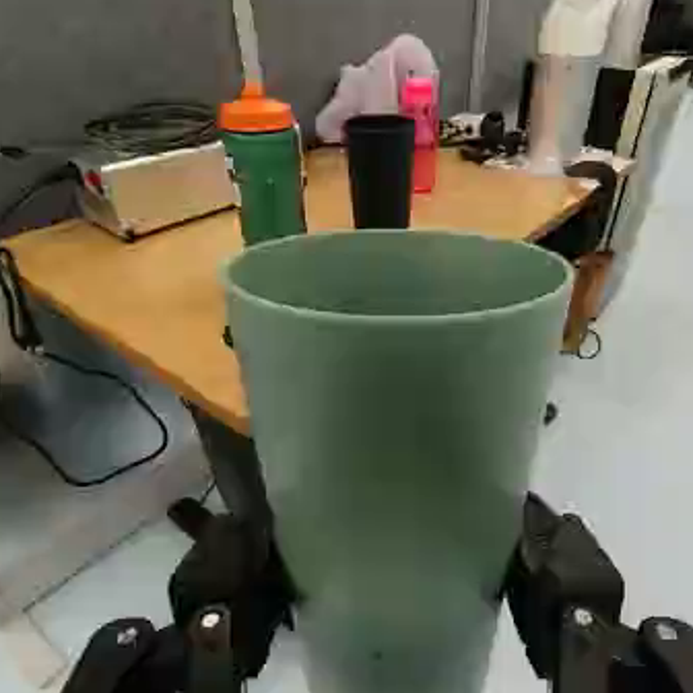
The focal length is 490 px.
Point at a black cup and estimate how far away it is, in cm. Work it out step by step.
Pixel: (378, 141)
Endpoints: (349, 172), (411, 172)
Size in the image = 411 - 349 = 62 px
True size ≈ 7.2 cm
Depth = focal length * true size / size in the image = 490 * 7.2 / 62 = 56.9 cm
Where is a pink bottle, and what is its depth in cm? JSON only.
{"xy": [419, 89], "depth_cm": 76.7}
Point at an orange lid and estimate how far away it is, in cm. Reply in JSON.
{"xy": [254, 114], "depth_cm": 40.9}
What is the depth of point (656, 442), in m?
1.31
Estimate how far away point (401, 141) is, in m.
0.55
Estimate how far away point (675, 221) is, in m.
2.57
